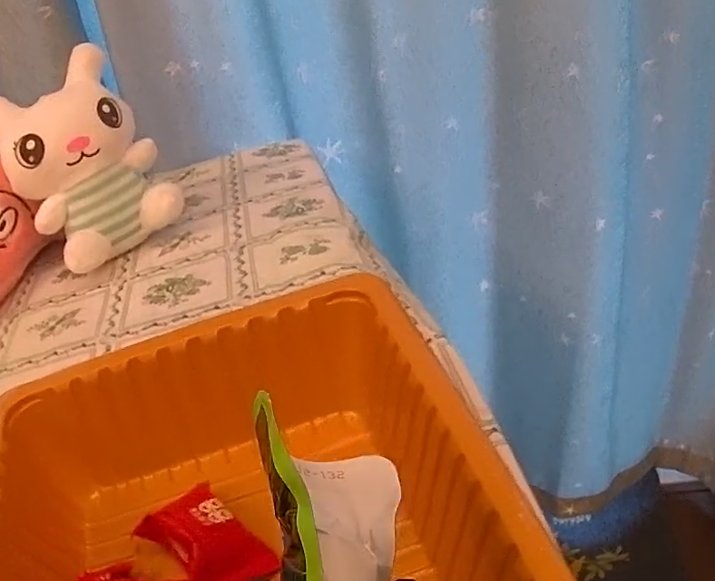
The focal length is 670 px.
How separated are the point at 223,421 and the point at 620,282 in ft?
2.20

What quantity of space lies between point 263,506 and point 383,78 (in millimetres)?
580

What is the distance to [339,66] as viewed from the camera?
0.77 meters

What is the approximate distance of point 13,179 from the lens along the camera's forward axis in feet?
1.72

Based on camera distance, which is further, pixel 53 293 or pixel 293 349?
pixel 53 293

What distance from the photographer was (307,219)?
0.56 meters

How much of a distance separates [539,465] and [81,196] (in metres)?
0.83

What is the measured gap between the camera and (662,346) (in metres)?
0.97

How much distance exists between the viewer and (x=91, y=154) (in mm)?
531

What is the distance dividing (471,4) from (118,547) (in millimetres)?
659

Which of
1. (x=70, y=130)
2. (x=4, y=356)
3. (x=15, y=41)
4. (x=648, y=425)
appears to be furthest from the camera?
(x=648, y=425)

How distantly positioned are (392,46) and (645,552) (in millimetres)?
928

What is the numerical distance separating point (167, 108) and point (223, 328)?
0.47 metres

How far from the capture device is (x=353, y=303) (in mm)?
345

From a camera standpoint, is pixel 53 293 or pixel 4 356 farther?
pixel 53 293

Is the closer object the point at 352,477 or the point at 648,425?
the point at 352,477

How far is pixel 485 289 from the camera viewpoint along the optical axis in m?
0.92

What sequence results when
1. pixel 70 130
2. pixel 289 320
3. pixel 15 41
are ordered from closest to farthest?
pixel 289 320, pixel 70 130, pixel 15 41

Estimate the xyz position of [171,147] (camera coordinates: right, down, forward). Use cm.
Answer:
(-20.7, -16.9, 74.7)

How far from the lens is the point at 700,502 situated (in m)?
1.12

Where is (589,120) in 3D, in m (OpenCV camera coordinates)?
(0.261, -0.203, 0.732)

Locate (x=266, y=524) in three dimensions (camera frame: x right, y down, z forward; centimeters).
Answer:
(-4.3, 10.9, 30.4)

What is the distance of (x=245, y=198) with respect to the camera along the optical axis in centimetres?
62.7
